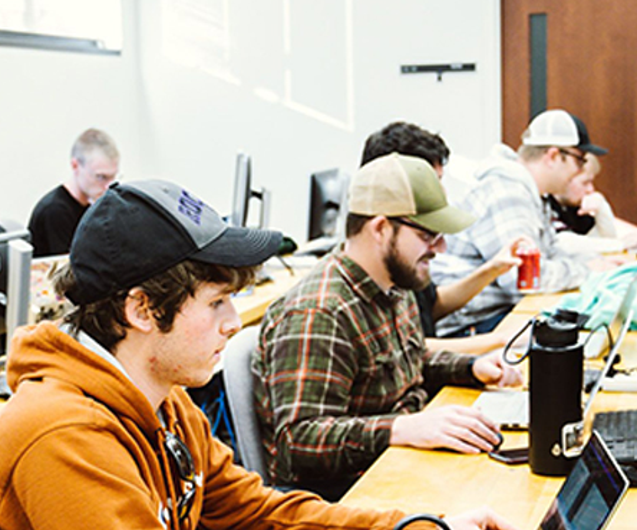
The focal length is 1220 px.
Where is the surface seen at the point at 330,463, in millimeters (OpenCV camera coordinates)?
(24, 386, 2374)

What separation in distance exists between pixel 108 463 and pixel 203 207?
40 centimetres

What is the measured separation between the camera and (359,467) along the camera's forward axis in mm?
2410

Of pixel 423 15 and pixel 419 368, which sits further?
pixel 423 15

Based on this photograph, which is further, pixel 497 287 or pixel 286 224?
pixel 286 224

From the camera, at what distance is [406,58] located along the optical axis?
723 centimetres

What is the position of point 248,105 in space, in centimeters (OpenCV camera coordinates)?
(-43, -97, 750)

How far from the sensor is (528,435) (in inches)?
89.0

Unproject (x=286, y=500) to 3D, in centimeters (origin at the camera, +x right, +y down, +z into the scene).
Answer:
(-5, 36, 185)

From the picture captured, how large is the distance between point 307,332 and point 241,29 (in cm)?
528

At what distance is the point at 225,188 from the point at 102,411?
6.19m

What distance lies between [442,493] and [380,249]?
69cm

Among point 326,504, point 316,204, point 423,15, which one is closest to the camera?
point 326,504

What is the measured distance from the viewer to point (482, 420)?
7.84ft

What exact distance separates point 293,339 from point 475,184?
2172mm

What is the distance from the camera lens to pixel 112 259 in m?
1.53

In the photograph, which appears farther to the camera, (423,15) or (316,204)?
(423,15)

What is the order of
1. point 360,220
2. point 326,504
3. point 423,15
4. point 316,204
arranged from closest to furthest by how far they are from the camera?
point 326,504, point 360,220, point 316,204, point 423,15

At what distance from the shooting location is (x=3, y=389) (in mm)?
3023

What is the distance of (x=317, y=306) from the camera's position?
2491mm

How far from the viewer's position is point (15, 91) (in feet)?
20.3

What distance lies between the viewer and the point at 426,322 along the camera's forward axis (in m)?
3.63

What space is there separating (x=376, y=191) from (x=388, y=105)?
470 cm
